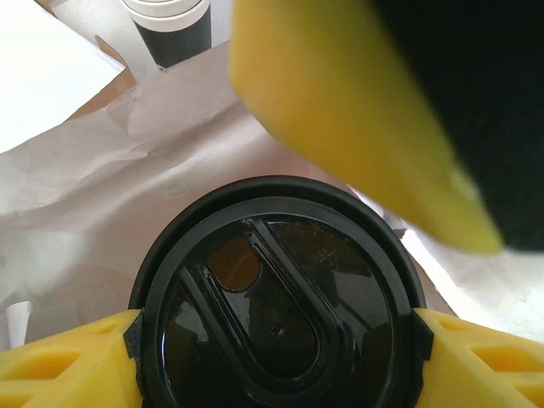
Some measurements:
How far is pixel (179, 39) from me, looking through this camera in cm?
32.2

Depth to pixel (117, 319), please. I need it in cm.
8.5

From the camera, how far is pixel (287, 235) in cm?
9.3

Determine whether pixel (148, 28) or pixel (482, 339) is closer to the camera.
pixel (482, 339)

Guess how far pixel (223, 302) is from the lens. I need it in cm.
8.9

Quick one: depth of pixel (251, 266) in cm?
9.1

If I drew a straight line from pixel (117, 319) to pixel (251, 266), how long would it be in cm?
3.7

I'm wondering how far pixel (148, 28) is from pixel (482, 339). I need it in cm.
34.6

